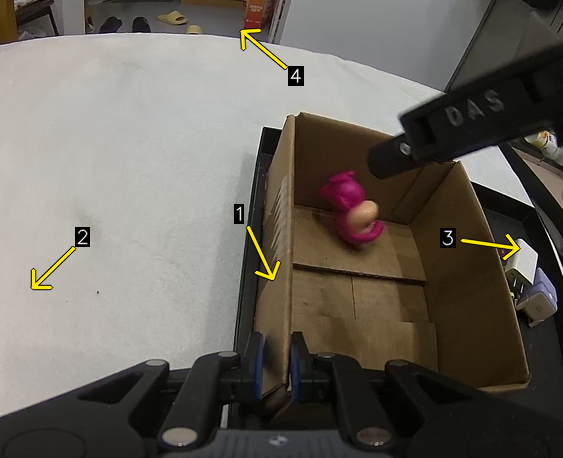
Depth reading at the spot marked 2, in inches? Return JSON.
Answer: {"value_in": 8.3}
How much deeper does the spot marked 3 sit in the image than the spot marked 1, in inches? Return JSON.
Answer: {"value_in": 5.2}
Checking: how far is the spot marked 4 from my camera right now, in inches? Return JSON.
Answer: {"value_in": 73.5}
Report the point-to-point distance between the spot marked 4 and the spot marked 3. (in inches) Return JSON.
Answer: {"value_in": 82.3}
